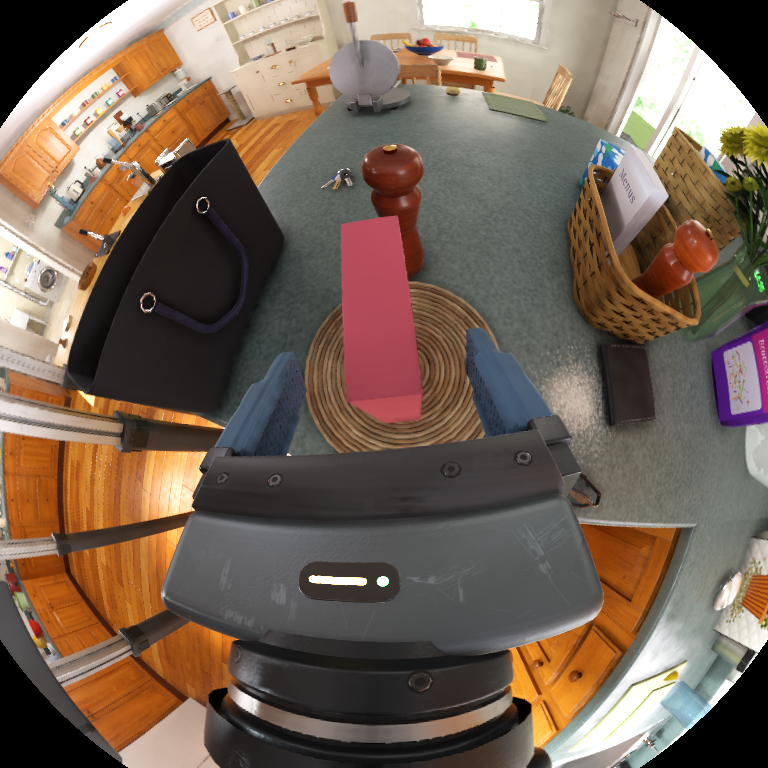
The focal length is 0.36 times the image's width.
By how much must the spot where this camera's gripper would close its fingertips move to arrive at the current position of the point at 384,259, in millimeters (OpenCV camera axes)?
(2, -64, 7)

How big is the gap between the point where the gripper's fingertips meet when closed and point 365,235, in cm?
8.7

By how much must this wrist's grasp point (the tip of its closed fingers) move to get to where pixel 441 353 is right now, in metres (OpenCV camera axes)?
(0.070, -0.024, 0.173)

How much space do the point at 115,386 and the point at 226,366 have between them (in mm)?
178

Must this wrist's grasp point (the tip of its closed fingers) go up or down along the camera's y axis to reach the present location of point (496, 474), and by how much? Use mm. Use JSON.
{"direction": "down", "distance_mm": 33}

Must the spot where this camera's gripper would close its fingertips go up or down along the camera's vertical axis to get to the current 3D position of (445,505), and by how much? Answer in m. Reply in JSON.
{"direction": "down", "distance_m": 0.038}

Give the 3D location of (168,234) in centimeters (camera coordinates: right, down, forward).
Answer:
(-21.4, -14.9, 18.9)

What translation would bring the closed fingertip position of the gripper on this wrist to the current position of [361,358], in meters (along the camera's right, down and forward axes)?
(-0.010, -0.001, -0.005)

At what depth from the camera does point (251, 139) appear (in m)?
2.042

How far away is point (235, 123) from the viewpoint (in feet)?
7.391

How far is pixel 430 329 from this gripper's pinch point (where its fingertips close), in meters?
0.196

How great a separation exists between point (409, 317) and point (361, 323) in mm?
27

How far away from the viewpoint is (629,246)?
0.324 m

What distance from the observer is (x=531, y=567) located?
3.7 cm

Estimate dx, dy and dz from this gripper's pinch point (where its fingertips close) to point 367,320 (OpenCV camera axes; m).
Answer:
(-0.008, -0.023, 0.000)

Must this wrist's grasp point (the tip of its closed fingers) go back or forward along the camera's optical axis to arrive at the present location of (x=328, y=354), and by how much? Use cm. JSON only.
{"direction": "forward", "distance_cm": 18.8}

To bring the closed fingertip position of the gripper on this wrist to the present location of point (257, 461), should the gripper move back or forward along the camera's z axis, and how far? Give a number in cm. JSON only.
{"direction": "back", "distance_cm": 8.3}

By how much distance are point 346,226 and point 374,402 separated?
12.2cm

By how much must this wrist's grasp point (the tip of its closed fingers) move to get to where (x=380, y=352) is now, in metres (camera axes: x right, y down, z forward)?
(0.000, -0.004, -0.005)

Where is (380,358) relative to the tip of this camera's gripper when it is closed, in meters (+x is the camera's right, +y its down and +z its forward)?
(0.000, -0.001, -0.006)
